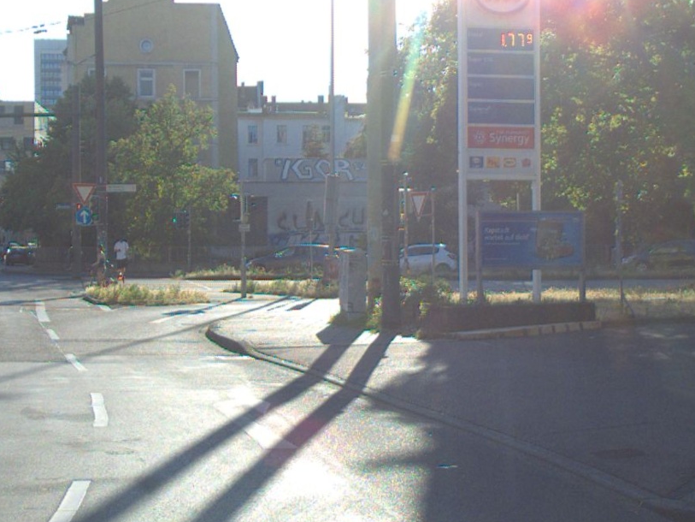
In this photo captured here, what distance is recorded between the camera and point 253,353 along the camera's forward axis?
2227cm

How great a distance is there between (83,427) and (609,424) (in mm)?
4783

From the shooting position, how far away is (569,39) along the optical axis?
3308cm

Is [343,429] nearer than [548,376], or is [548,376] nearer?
[343,429]

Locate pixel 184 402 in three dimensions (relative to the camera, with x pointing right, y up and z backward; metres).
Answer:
(-1.74, -1.44, -14.78)

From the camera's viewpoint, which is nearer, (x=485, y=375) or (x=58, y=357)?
(x=485, y=375)

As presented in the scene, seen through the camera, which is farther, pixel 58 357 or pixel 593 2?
pixel 593 2

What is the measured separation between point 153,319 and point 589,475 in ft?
75.5

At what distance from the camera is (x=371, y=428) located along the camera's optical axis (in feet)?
41.5

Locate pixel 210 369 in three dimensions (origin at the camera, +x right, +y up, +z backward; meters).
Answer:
(-1.92, -1.44, -19.45)

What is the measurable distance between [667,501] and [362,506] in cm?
196

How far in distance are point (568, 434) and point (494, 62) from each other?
1859 centimetres

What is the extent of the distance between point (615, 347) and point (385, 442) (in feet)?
26.0

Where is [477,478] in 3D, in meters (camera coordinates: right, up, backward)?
(0.93, -1.47, -9.83)

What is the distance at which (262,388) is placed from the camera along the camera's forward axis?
16693mm

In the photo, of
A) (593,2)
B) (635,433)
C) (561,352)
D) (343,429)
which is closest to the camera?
(635,433)

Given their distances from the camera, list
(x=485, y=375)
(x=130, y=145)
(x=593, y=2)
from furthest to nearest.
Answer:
(x=130, y=145)
(x=593, y=2)
(x=485, y=375)

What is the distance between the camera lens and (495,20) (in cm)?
2948

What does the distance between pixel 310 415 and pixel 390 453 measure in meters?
2.74

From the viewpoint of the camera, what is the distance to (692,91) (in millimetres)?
38508

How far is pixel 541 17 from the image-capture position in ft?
112

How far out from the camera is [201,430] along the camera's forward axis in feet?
40.3

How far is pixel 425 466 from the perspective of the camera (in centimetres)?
1030
